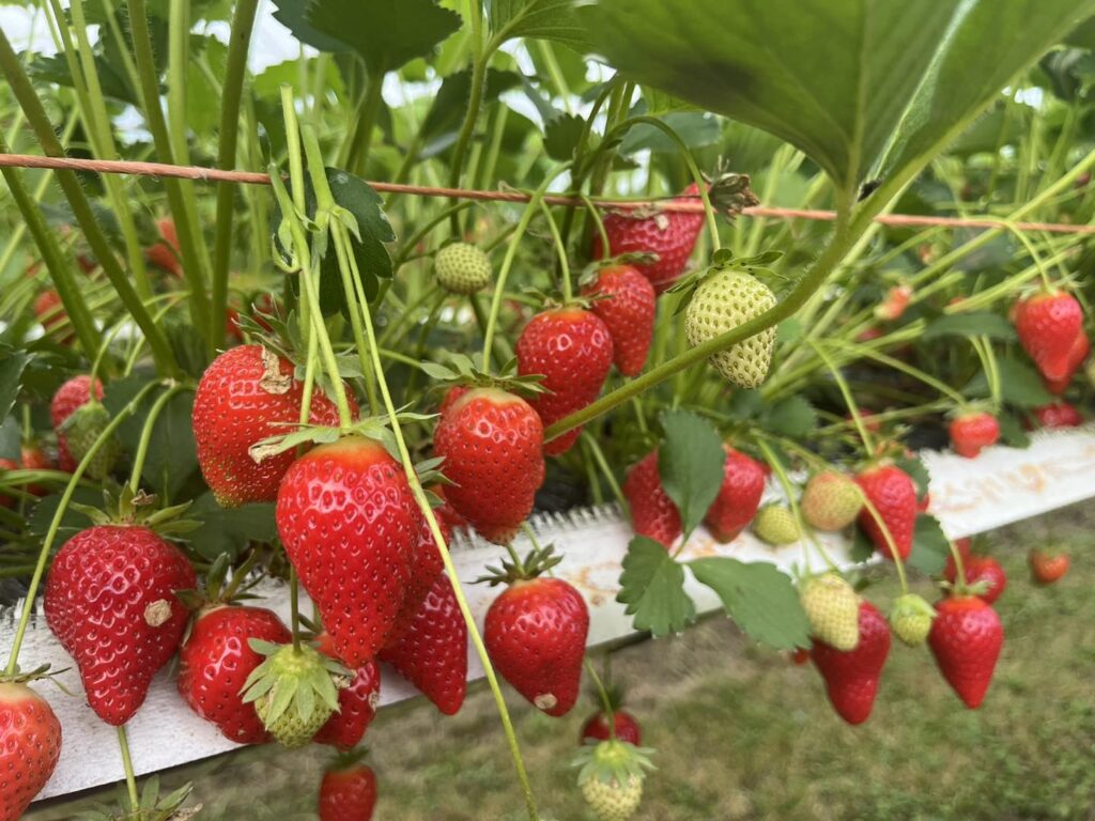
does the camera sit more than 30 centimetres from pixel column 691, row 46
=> No
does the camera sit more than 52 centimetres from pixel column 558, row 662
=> No
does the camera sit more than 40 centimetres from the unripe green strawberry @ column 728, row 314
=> No
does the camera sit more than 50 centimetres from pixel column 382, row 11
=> No
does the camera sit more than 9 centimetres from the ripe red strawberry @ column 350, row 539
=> Yes
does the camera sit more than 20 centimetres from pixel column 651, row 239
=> Yes
